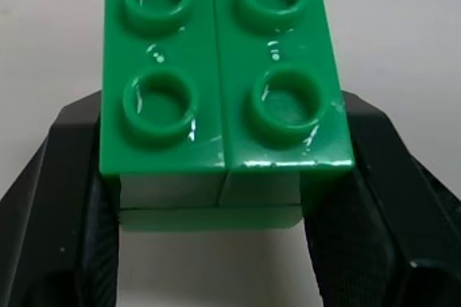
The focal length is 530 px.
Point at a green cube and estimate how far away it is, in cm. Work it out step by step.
Position in the image: (161, 124)
Edges: (103, 87), (219, 84)
Apparent size = sqrt((219 - 103)^2 + (87 - 84)^2) = 116 px
Actual size ≈ 1.6 cm
Distance from the camera = focal length * actual size / apparent size = 530 * 1.6 / 116 = 7.3 cm
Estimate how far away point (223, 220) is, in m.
0.091
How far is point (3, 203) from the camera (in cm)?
6.9
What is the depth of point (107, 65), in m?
0.077
